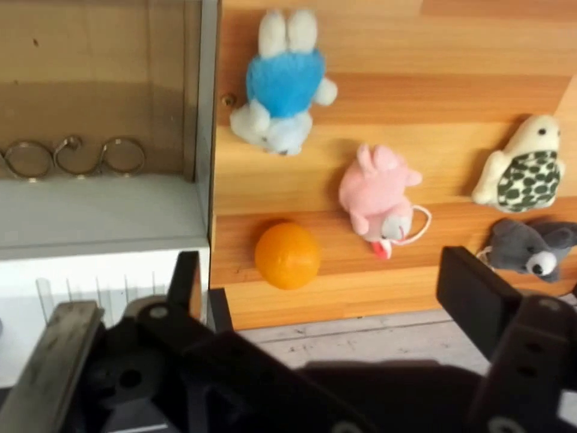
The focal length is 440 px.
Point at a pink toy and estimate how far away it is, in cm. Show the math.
Pixel: (376, 186)
Edge pixels: (351, 164), (411, 227)
Apparent span = sqrt((411 - 351)^2 + (227 - 164)^2) = 87 px
Physical span ≈ 5.6 cm
Distance = focal length * physical span / apparent span = 440 * 5.6 / 87 = 28.3 cm
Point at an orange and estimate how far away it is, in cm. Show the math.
Pixel: (286, 255)
Edge pixels: (287, 222), (287, 290)
Apparent span = 290 - 222 = 68 px
Physical span ≈ 4.4 cm
Distance = focal length * physical span / apparent span = 440 * 4.4 / 68 = 28.5 cm
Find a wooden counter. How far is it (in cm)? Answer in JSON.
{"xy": [436, 55], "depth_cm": 24.8}
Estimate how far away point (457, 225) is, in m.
0.327
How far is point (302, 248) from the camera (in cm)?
27.8
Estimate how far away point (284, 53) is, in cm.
21.0
